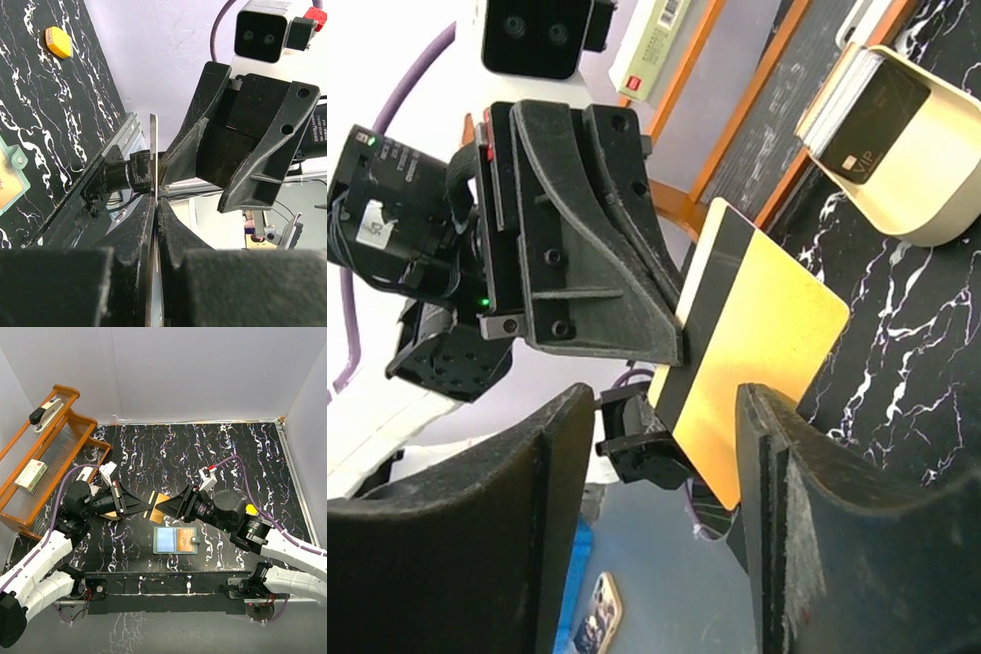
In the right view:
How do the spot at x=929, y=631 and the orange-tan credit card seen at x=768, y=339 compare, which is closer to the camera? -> spot at x=929, y=631
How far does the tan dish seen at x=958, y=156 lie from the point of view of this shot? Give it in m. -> 0.38
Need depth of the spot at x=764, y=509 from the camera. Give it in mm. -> 118
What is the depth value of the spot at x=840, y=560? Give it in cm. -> 6
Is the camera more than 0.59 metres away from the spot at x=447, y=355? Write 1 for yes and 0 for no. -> 0
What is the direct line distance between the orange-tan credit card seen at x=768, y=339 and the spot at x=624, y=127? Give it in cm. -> 13
